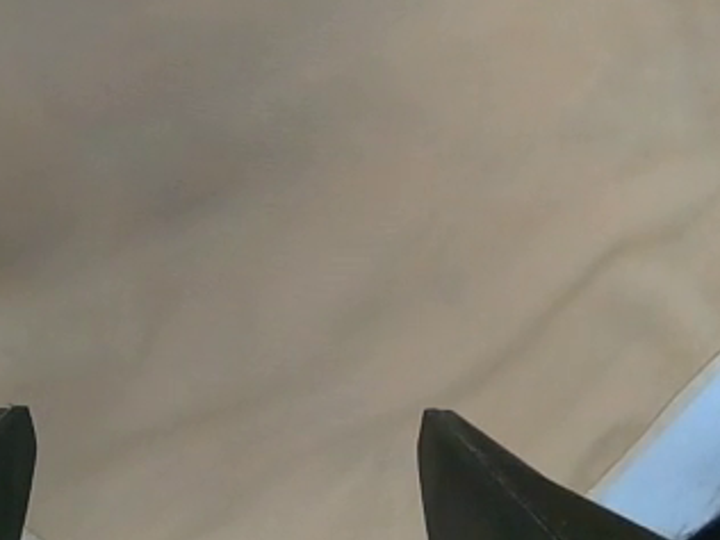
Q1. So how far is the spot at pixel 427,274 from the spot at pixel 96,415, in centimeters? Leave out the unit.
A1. 10.9

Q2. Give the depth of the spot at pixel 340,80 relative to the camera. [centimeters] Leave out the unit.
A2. 24.4

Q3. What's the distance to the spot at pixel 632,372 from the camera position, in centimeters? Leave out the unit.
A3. 34.7

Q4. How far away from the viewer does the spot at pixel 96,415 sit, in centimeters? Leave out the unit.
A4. 22.5

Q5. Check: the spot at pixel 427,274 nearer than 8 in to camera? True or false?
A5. False

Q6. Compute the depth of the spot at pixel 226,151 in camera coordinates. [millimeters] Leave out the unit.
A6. 229

